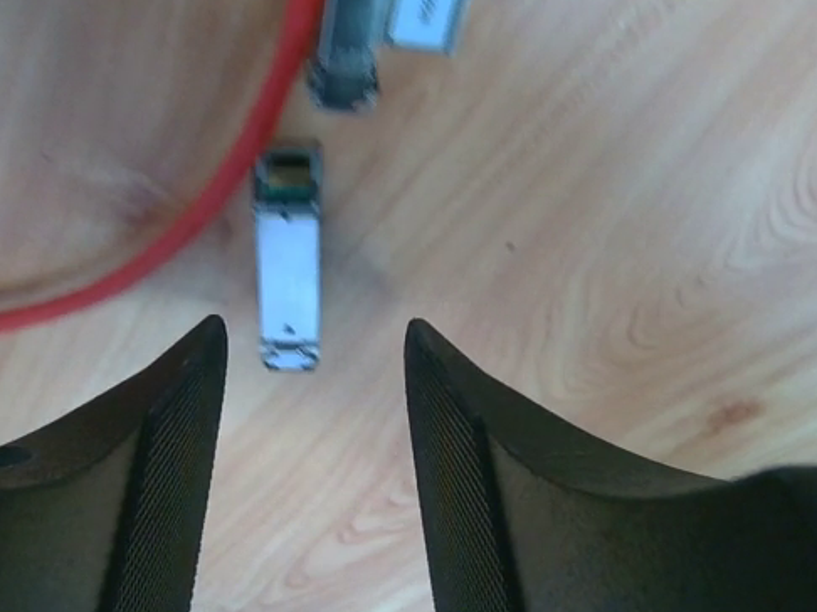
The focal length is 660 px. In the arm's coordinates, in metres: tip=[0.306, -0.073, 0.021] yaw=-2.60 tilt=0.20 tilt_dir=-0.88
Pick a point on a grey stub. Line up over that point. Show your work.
Grey stub: at (288, 273)
Where the gripper would land: (316, 330)
Offset right in the picture ≈ -0.006 m
Offset up in the picture ≈ 0.017 m
Picture right, in the arm's axes = (cos(yaw), sin(yaw)) = (cos(-2.60), sin(-2.60)) = (-0.857, -0.516)
Picture up, in the arm's axes = (-sin(yaw), cos(yaw)) = (0.516, -0.857)
Move = offset right · picture right + offset up · picture up = -0.006 · (-0.857, -0.516) + 0.017 · (0.516, -0.857) = (0.014, -0.011) m
Target = tip + move = (0.306, -0.073) + (0.014, -0.011) = (0.320, -0.084) m
Length of the move = √(0.014² + (-0.011)²) = 0.018 m
Lined up before moving (within 0.02 m)? 0.018 < 0.02, so yes
